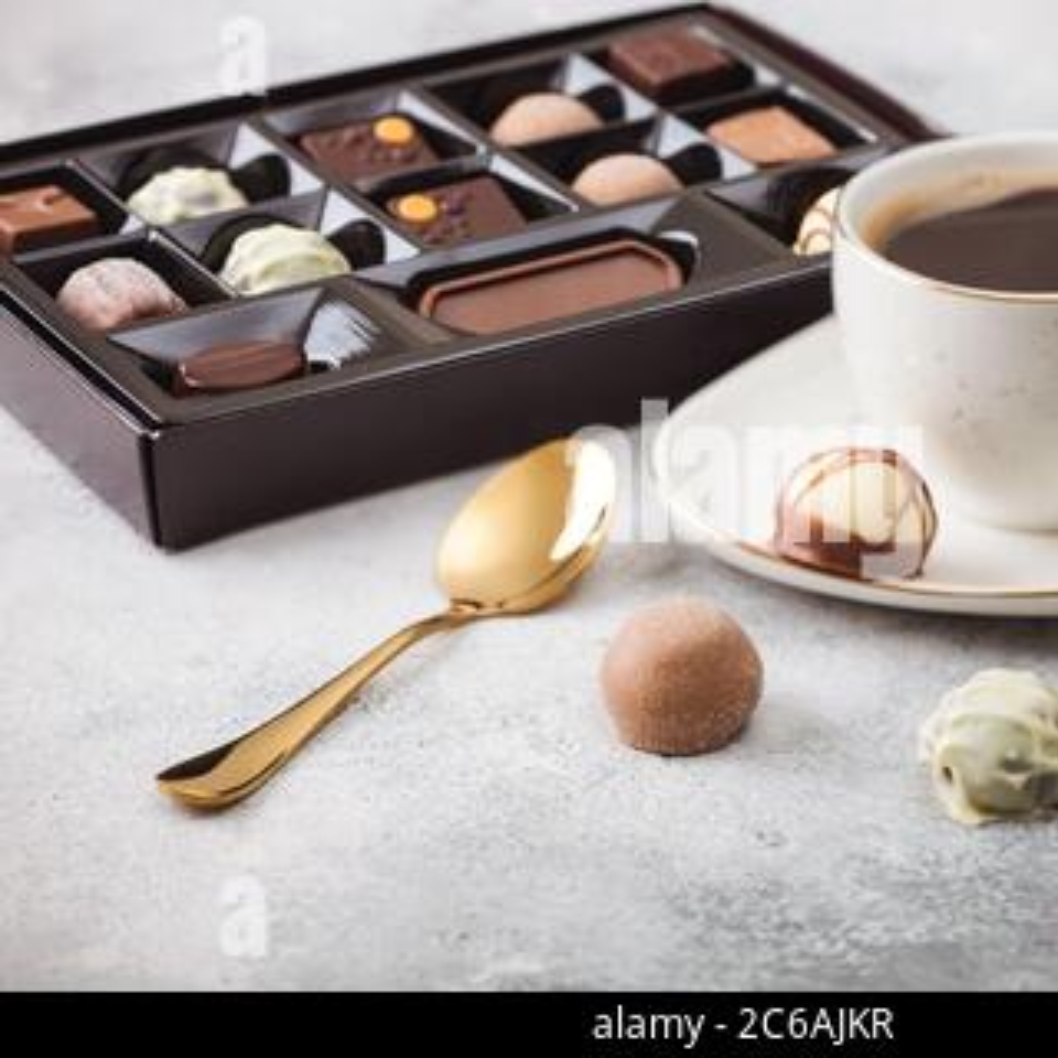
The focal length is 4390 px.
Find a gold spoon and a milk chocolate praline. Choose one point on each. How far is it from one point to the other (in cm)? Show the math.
Gold spoon: at (477, 583), depth ≈ 84.3 cm
Milk chocolate praline: at (682, 679), depth ≈ 79.4 cm
Difference in the image plane ≈ 4.3 cm
Depth difference = 84.3 − 79.4 = 4.9 cm
Straight-line distance = √(difference in the image plane² + depth difference²) = √(4.3² + 4.9²) = 6.5 cm
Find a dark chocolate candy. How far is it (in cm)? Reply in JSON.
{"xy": [550, 285], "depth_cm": 91.3}
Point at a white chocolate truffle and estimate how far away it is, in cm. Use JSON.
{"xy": [1006, 748], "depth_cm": 77.8}
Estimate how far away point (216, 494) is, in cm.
85.5
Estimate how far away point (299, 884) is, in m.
0.765
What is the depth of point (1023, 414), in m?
0.824
